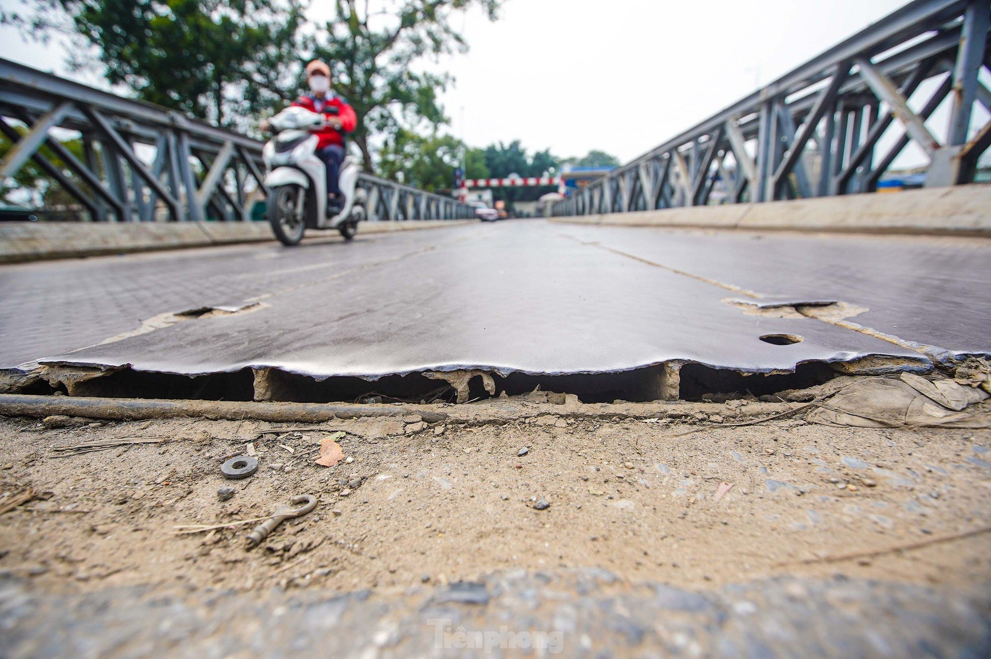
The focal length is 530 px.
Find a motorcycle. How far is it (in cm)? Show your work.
Position in the image: (306, 180)
Edge pixels: (282, 111), (345, 239)
Span in pixels = √((345 − 282)² + (239 − 111)²) = 143 px
Real span ≈ 121.4 cm
Depth = focal length × real span / span in pixels = 530 × 121.4 / 143 = 449.9 cm
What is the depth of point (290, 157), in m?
4.346
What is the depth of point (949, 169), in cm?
303.3
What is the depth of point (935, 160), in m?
3.097
